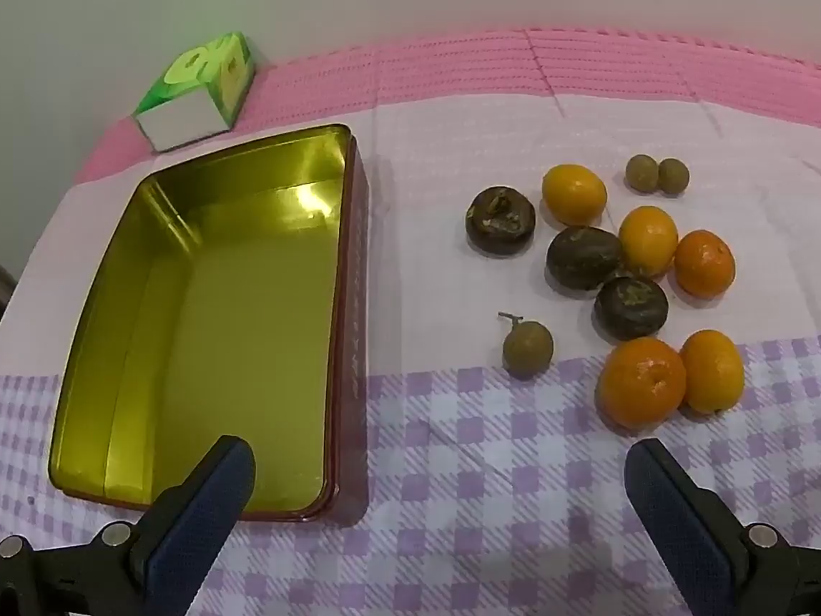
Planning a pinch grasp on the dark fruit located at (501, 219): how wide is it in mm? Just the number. 40
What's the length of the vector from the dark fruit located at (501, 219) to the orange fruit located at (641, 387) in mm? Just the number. 121
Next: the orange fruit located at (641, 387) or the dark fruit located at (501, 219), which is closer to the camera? orange fruit
